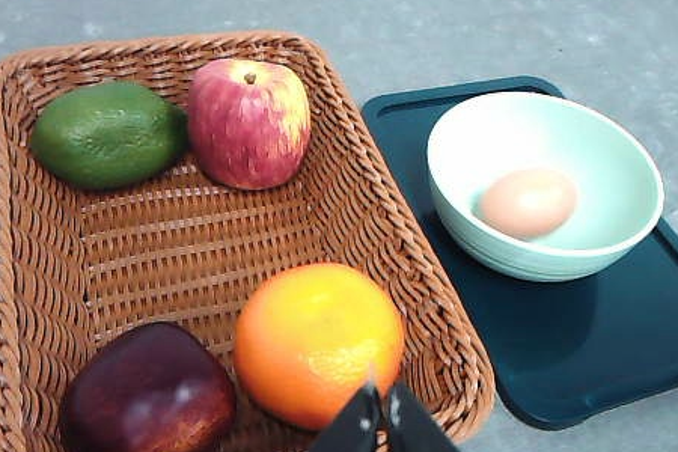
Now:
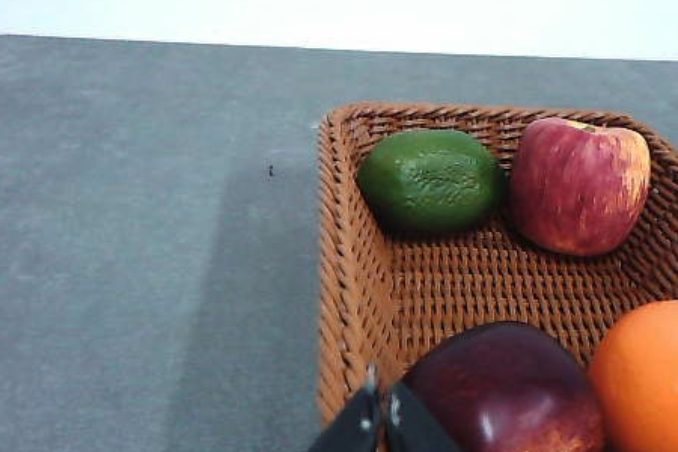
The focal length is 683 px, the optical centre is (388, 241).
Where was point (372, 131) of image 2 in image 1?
[45, 81]
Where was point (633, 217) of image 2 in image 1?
[298, 154]
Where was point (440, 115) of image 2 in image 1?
[115, 55]
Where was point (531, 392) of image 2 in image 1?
[159, 397]
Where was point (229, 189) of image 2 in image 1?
out of view
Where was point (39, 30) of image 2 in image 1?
out of view
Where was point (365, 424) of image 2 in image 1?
on the gripper
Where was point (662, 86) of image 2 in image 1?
out of view
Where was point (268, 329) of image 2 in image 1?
out of view
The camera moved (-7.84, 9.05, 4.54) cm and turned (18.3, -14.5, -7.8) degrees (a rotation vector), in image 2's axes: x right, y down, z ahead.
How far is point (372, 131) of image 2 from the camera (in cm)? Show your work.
In image 1: (45, 81)
Lens distortion: small
With the camera's turn undone = (45, 81) rotated by (-18.3, 14.5, 7.8) degrees = (255, 278)
Disparity in y = 278 - 131 = 147 px
Pixels from centre = 278 - 241 = 37 px
Depth = (focal length * move down - pixels from centre * move ahead) / disparity = (683 * 9.05 - 37 * 4.54) / 147 = (6181.15 - 167.98) / 147 = 6013.17 / 147 = 40.9 cm
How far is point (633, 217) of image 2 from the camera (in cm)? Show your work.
In image 1: (298, 154)
Lens distortion: small
With the camera's turn undone = (298, 154) rotated by (-18.3, 14.5, 7.8) degrees = (470, 375)
Disparity in x = 470 - 633 = -163 px
Pixels from centre = 470 - 388 = 82 px
Depth = (focal length * move right - pixels from centre * move ahead) / disparity = (683 * (-7.84) - 82 * 4.54) / (-163) = (-5354.72 - 372.28) / (-163) = -5727 / (-163) = 35.1 cm
